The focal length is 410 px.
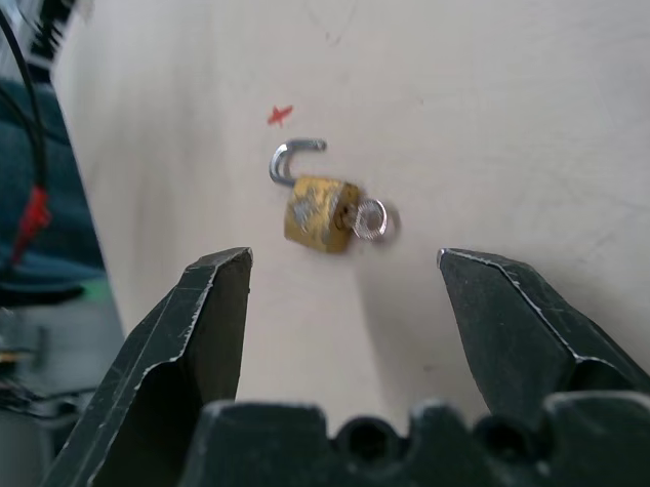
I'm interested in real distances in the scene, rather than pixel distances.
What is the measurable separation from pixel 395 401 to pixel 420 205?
0.193 ft

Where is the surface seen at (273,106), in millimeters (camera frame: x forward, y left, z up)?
(182, 23, 62)

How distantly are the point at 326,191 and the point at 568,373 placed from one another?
0.09m

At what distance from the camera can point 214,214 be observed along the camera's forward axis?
0.21m

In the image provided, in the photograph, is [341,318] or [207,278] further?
[341,318]

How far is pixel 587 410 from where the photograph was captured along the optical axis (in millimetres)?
52

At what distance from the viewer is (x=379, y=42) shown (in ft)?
0.47

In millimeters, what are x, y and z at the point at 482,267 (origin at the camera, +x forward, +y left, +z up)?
(85, -33, -5)

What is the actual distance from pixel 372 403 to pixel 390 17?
0.13 meters

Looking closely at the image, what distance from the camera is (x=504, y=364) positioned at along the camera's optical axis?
7.6 centimetres

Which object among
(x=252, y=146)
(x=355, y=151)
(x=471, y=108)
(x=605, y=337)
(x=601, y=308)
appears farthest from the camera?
(x=252, y=146)

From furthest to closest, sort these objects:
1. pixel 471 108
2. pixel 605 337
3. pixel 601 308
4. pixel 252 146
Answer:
pixel 252 146 → pixel 471 108 → pixel 601 308 → pixel 605 337

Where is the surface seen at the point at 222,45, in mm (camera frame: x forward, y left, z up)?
(220, 56, 109)

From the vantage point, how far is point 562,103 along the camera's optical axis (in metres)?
0.10

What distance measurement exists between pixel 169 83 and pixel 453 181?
22.0cm

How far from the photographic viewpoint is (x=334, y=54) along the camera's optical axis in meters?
0.16

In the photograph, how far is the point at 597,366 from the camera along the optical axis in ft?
0.20

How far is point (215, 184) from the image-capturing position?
210 millimetres

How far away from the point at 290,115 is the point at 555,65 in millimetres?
102

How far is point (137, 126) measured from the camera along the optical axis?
0.29 metres

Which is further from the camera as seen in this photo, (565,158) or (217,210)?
(217,210)

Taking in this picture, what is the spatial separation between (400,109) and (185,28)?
0.19m

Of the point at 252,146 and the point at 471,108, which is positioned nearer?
the point at 471,108
